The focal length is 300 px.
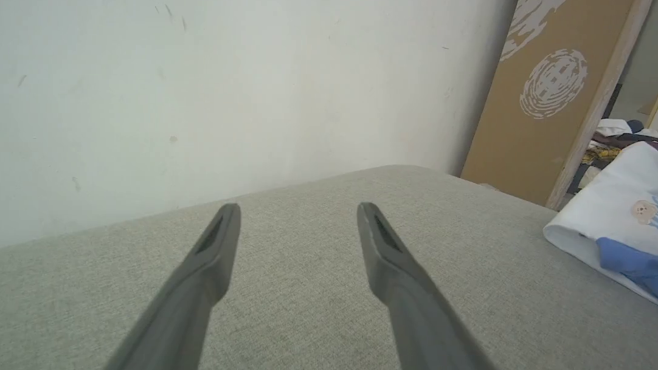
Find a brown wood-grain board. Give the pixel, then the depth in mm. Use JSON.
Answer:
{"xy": [554, 79], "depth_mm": 770}

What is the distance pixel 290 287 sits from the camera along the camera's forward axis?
0.211 metres

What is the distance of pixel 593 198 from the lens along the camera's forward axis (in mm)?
327

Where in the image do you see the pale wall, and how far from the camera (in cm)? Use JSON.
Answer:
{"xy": [165, 79], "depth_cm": 37.7}

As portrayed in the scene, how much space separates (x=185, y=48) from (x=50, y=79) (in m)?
0.157

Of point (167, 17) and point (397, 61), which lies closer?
point (167, 17)

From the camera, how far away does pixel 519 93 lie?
0.842 meters

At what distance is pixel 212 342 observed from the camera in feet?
0.559

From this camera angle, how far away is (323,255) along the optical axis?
24.5 centimetres

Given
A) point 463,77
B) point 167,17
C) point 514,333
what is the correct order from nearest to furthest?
1. point 514,333
2. point 167,17
3. point 463,77

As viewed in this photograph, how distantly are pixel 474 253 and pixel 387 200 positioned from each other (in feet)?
0.364

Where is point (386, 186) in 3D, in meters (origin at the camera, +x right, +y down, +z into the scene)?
(0.073, 0.002, 0.395)

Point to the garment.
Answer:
(627,219)

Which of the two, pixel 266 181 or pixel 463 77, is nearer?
pixel 266 181

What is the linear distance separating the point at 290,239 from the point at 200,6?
13.01 inches

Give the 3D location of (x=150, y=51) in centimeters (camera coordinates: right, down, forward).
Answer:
(-22.7, -16.9, 35.2)

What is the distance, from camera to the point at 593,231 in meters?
0.299

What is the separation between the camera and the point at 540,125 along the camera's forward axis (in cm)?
81.9

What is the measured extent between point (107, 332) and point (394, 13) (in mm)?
671

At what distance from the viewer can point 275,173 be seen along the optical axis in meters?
0.570
